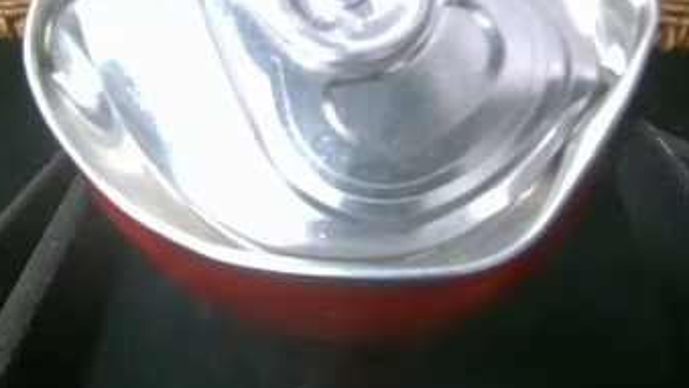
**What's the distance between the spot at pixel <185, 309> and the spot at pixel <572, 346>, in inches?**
4.4 in

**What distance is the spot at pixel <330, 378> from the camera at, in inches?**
7.4 in

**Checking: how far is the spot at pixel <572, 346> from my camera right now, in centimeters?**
19.1 cm

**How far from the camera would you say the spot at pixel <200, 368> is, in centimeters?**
18.8 cm

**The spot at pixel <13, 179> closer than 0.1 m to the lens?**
No

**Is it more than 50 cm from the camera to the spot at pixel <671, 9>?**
No

